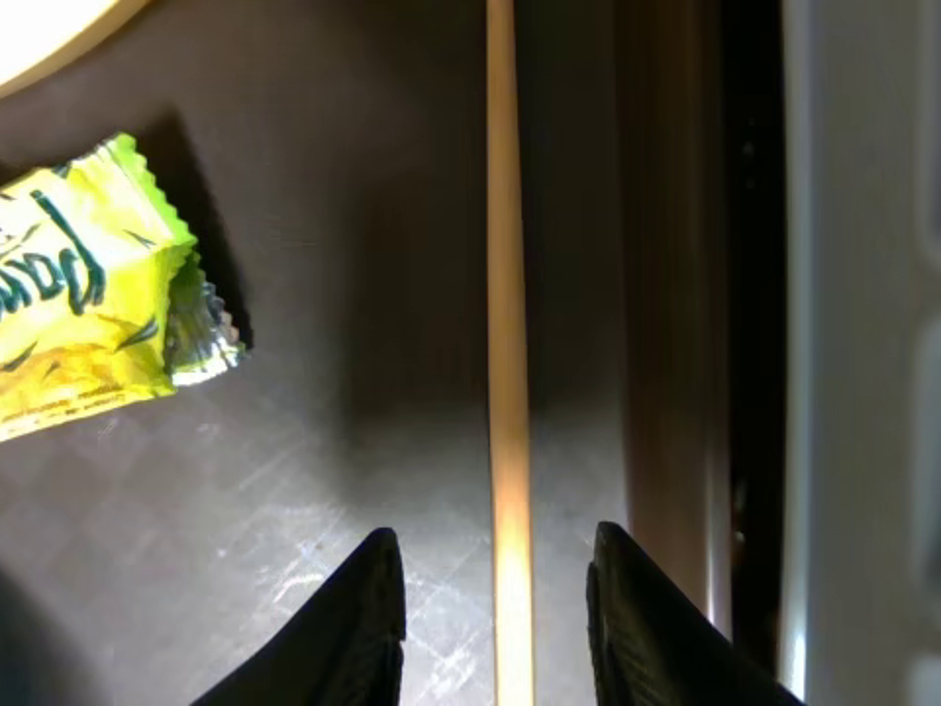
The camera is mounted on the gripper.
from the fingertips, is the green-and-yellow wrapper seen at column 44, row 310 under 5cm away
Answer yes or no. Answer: No
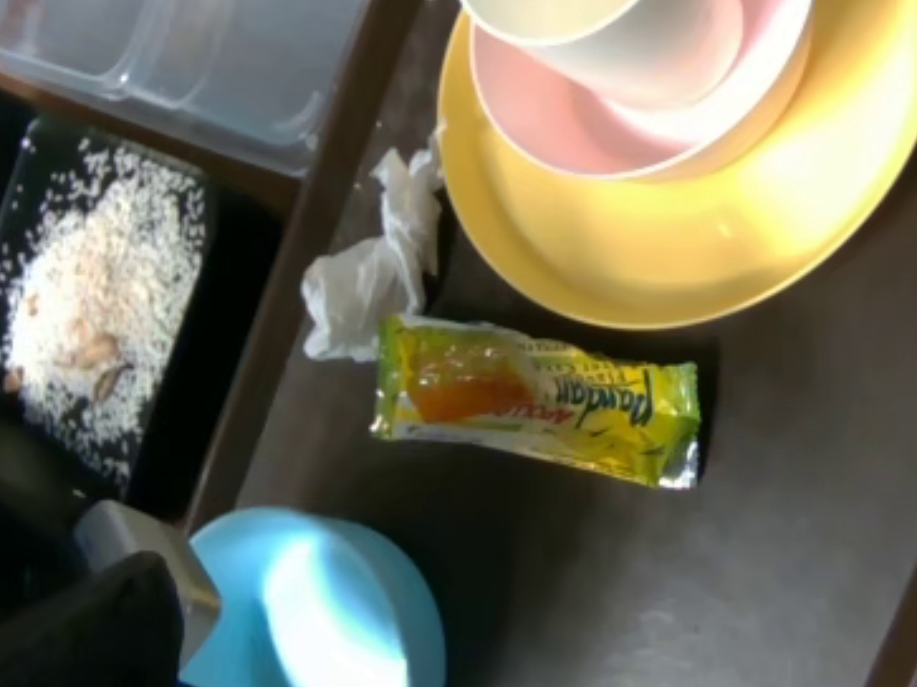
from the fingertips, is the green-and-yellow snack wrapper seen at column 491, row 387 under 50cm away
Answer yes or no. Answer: Yes
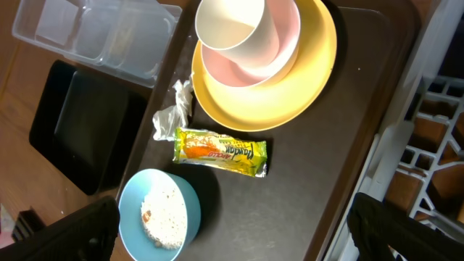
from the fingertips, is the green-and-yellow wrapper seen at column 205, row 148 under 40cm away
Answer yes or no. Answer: Yes
